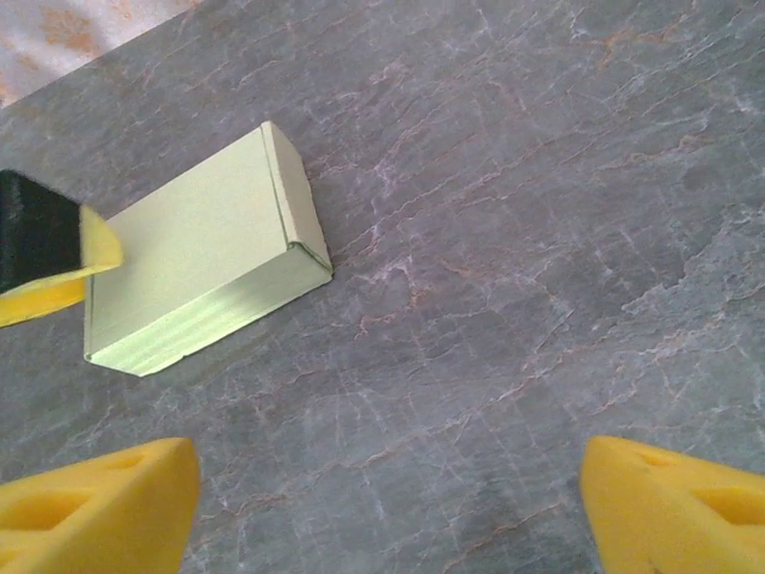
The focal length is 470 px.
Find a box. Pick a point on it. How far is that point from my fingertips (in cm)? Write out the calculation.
Where the fingertips would meet: at (389, 459), depth ≈ 9.3 cm
Box: at (203, 269), depth ≈ 26.0 cm
Forward = object depth − fingertip depth = 26.0 − 9.3 = 16.7 cm
Right of the fingertips ≈ -10.3 cm
Down from the fingertips ≈ -4.3 cm
Distance = √(forward² + right² + down²) = √(16.7² + (-10.3)² + (-4.3)²) = 20.1 cm
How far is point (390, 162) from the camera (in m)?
0.294
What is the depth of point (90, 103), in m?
0.491
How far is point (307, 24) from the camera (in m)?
0.390
